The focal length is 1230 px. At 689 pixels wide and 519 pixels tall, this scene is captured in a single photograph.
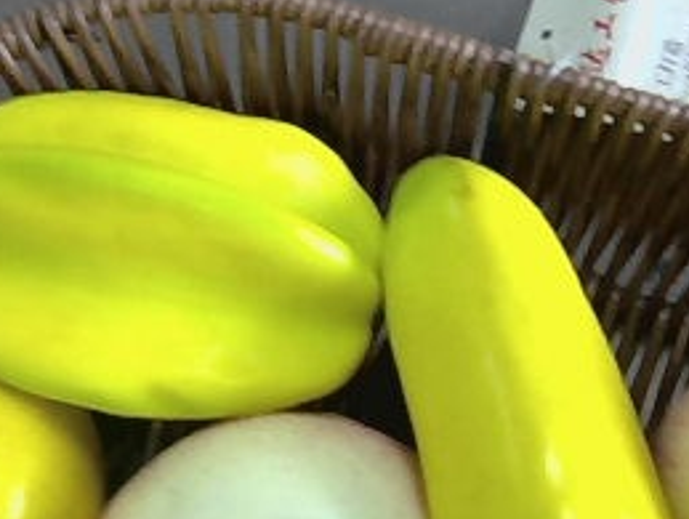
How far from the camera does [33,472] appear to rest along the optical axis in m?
0.234

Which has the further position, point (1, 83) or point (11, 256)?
point (1, 83)

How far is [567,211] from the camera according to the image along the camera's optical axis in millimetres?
275

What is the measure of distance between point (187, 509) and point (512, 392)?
0.202ft

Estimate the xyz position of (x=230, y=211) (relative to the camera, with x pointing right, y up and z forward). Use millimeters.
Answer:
(-22, 9, 234)

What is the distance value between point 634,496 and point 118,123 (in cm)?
12.5

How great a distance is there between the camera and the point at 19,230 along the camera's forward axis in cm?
23.8

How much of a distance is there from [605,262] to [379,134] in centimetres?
6.0

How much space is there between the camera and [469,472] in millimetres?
205

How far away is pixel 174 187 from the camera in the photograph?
0.768 ft

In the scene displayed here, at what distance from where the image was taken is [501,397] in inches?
8.11

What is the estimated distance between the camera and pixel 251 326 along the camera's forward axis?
23.6 centimetres

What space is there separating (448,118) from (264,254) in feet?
0.193

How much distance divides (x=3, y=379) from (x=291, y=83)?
9.1cm

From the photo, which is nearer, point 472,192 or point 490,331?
point 490,331

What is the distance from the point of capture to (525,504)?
0.197 metres

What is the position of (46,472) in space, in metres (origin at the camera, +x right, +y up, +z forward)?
(-0.057, -0.041, 0.235)

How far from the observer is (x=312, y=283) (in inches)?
9.35

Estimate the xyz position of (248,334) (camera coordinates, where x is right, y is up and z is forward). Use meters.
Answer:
(-0.018, -0.014, 0.236)

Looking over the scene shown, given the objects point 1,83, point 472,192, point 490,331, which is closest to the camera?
point 490,331

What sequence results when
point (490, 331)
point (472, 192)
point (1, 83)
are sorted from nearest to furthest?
point (490, 331), point (472, 192), point (1, 83)

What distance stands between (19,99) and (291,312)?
0.250 ft

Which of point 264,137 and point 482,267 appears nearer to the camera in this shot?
point 482,267
